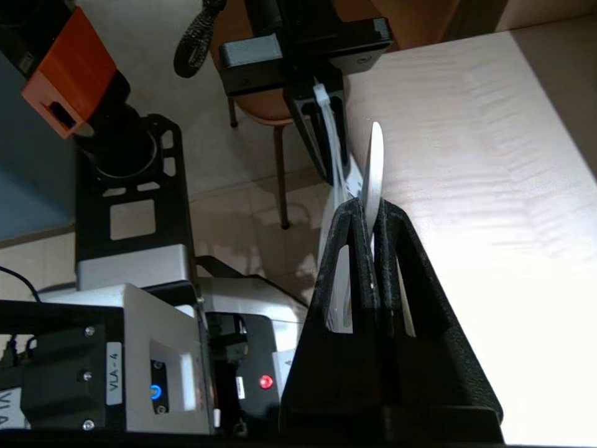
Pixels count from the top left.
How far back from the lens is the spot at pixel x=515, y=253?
34.5 centimeters
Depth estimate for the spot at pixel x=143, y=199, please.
59.9 centimeters
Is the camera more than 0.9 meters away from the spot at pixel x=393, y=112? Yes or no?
No
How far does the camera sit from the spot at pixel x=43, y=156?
102.0 centimeters
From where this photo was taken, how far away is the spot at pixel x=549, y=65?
42.9 centimeters
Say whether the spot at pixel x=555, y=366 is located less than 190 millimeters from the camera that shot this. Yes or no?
No
